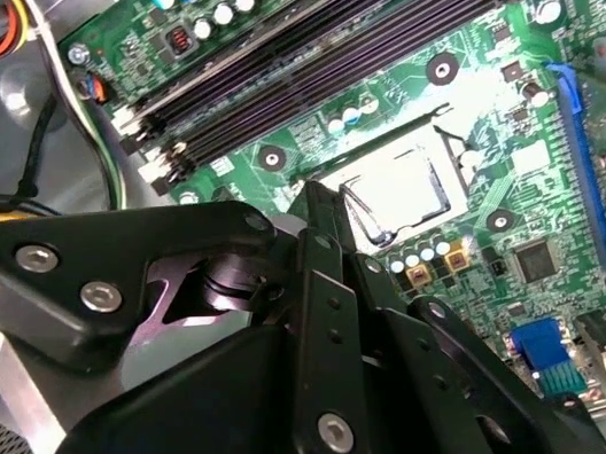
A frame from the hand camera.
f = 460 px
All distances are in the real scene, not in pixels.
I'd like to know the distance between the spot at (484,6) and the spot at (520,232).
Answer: 10.2cm
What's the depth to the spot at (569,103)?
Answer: 16.8cm
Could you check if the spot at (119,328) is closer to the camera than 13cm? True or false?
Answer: true
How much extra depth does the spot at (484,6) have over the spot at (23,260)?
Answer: 9.1cm
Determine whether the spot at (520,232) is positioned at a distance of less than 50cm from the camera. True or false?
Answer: true
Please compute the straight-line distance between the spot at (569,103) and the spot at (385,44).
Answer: 7.0cm
